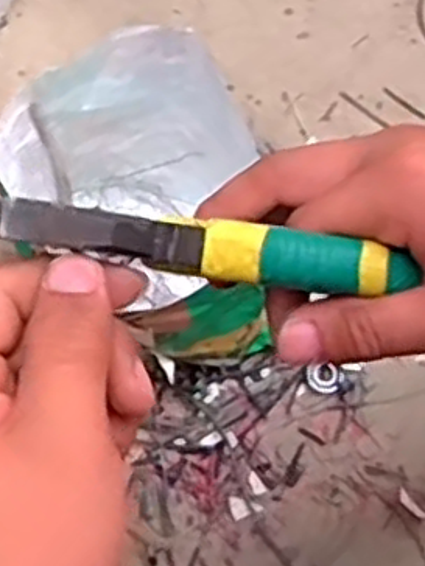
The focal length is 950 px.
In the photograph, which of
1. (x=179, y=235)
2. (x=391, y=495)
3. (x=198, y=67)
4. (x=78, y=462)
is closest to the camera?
(x=78, y=462)

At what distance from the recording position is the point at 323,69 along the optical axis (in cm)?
102.7

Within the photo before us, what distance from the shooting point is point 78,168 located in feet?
3.05

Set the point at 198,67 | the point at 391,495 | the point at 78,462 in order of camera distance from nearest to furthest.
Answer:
the point at 78,462
the point at 198,67
the point at 391,495

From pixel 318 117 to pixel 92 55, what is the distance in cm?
33.3

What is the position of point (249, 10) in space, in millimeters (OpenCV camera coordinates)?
(42, -309, 1066)

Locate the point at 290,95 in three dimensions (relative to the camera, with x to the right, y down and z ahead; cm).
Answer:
(8.4, -20.2, 101.9)

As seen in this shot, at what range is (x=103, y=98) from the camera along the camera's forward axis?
81.1 cm

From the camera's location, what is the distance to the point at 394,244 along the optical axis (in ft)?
1.02

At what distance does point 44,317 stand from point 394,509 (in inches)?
26.38

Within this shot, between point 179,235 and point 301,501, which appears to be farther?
point 301,501

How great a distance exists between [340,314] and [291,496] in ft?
1.94

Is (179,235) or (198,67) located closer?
(179,235)

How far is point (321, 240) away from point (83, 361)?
0.312 feet

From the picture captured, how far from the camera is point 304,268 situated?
11.92 inches

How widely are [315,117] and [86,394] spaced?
80.6cm

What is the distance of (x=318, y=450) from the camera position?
2.926ft

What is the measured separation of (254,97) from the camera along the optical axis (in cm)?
101.0

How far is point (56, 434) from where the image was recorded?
24.1cm

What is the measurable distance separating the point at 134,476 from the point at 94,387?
654mm

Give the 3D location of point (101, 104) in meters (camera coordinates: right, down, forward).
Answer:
(-0.096, -0.155, 0.820)

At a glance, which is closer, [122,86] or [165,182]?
[122,86]

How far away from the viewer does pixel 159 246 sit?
287 millimetres
